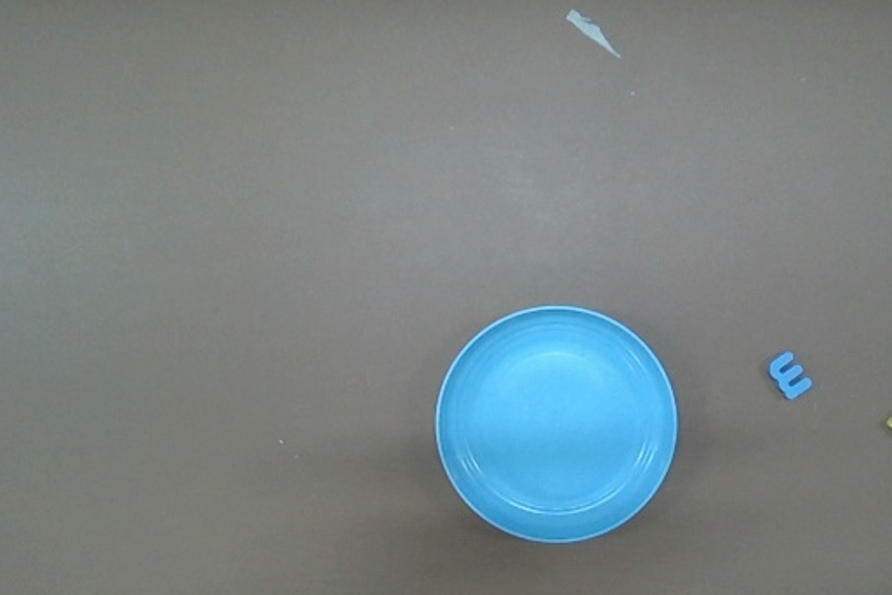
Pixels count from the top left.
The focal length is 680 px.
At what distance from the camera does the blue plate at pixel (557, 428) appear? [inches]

22.5 inches

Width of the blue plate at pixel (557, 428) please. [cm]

19.5 centimetres

